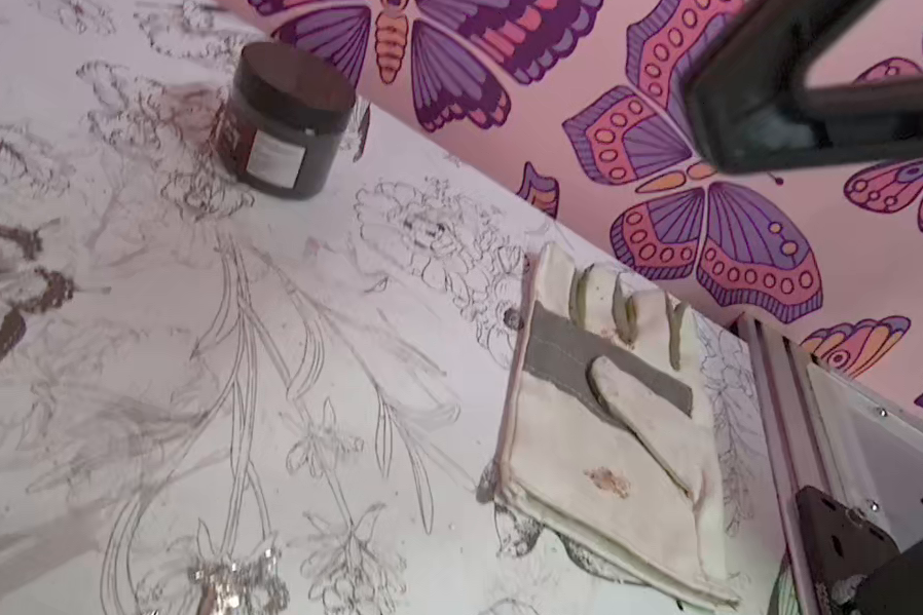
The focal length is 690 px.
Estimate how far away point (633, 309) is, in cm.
50.5
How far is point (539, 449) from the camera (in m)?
0.356
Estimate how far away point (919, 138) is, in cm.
10.7
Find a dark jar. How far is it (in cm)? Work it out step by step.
Location: (281, 120)
Endpoints: (227, 98), (338, 142)
Size in the image = √((338 − 227)² + (142 − 98)²) = 119 px
Real size ≈ 6.5 cm
Distance from the camera = focal length × real size / size in the image = 690 × 6.5 / 119 = 37.7 cm
